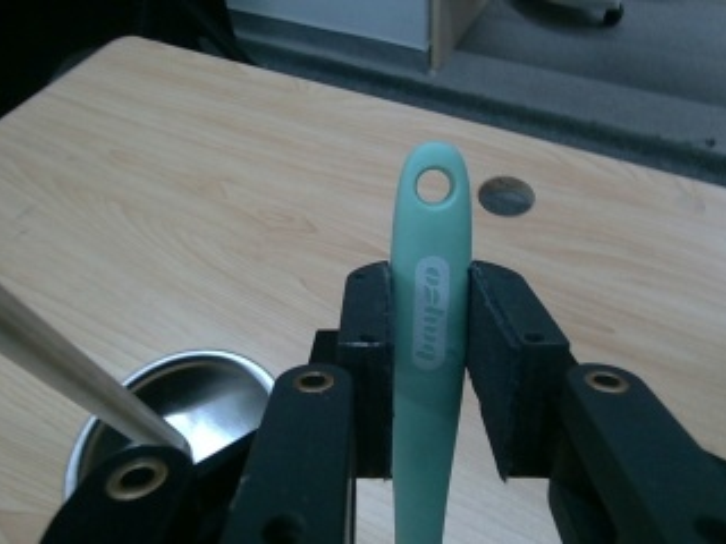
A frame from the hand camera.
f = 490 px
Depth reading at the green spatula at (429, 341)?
10.5 centimetres
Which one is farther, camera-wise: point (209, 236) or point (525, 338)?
point (209, 236)
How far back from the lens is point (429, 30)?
145.0 centimetres
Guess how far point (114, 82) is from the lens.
59.0 centimetres
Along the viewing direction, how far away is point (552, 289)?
36.8 centimetres
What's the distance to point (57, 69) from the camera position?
154.4 centimetres
